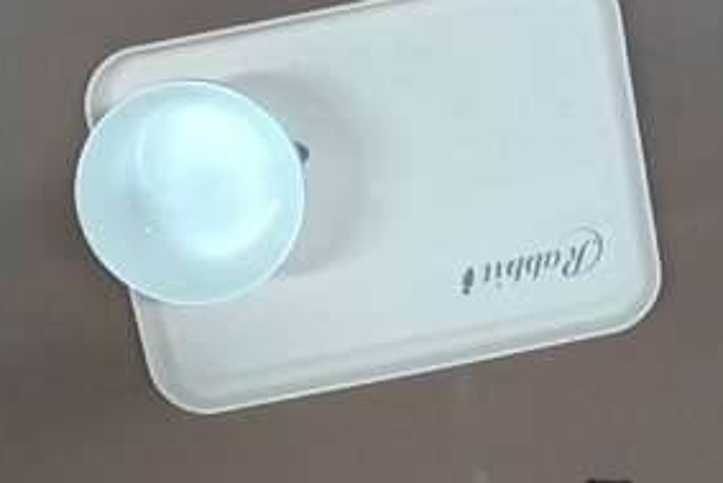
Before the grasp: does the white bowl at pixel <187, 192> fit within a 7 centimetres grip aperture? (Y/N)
N
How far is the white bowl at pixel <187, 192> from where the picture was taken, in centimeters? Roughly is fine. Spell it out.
Fifty-six centimetres
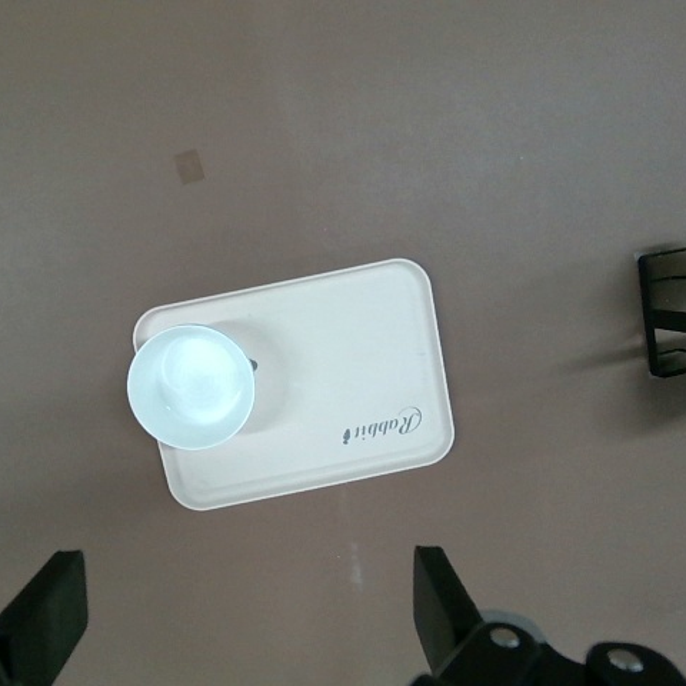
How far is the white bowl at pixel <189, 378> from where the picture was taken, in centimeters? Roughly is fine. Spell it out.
Fifty-six centimetres
